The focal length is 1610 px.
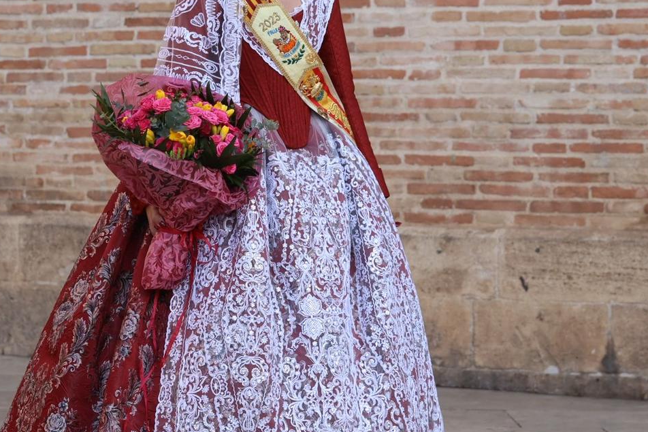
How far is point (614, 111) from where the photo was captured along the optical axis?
739 centimetres

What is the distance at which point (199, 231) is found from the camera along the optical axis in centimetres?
441

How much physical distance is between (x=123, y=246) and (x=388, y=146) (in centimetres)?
331

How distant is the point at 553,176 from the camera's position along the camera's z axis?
24.6ft

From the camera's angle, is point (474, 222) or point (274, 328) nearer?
point (274, 328)

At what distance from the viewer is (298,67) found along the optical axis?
4626mm

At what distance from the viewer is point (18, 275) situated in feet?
27.1

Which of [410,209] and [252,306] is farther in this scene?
[410,209]

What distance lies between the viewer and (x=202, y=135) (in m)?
4.27

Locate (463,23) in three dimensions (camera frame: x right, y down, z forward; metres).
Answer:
(0.66, -0.90, 7.57)

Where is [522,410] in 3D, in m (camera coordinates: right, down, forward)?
(0.87, 0.85, 7.06)

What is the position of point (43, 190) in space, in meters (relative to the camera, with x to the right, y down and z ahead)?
(-1.45, -0.13, 8.30)

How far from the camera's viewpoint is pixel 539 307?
747 cm

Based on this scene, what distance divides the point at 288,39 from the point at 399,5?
10.2 ft

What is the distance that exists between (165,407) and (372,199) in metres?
0.85

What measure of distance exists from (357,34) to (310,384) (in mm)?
3689

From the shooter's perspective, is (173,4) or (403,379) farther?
(173,4)

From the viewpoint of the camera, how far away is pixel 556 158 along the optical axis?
748cm

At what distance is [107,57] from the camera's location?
8149 mm

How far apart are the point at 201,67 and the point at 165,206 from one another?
444 millimetres

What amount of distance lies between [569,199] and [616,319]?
593mm
